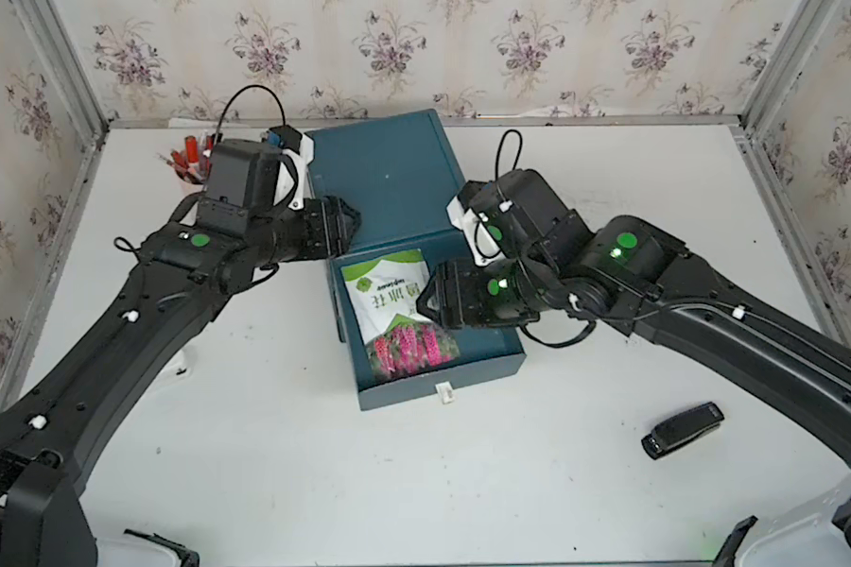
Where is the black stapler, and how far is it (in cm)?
(695, 422), 83.7 cm
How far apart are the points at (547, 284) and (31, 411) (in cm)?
38.3
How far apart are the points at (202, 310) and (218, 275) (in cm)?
3.2
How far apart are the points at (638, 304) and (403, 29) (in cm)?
73.8
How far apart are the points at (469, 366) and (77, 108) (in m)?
0.85
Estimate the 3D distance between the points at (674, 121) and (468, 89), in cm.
38.5
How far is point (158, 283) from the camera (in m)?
0.54
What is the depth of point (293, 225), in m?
0.71
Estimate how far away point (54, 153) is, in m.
1.13
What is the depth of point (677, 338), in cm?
50.1
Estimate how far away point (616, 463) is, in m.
0.86
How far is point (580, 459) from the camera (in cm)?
86.1
